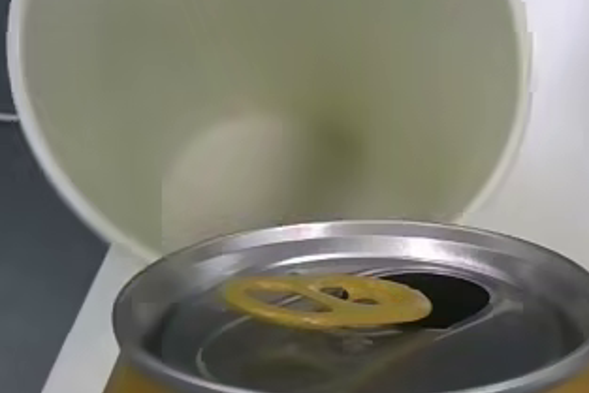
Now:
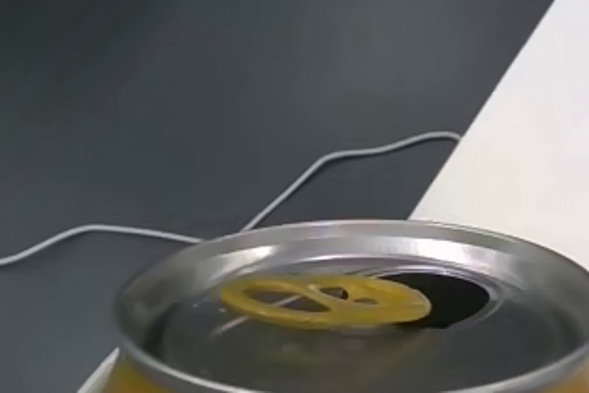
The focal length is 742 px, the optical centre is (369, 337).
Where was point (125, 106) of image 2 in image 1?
out of view
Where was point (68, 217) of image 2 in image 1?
out of view
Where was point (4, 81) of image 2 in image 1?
out of view
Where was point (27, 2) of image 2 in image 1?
out of view
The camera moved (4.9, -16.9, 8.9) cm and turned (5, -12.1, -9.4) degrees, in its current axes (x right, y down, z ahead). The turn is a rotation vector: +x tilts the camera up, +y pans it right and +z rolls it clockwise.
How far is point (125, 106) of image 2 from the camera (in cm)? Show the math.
Same point in image 1: out of view, so can't triangulate
Depth ≈ 143.3 cm
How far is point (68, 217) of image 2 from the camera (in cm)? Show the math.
Same point in image 1: out of view, so can't triangulate
Depth ≈ 137.9 cm
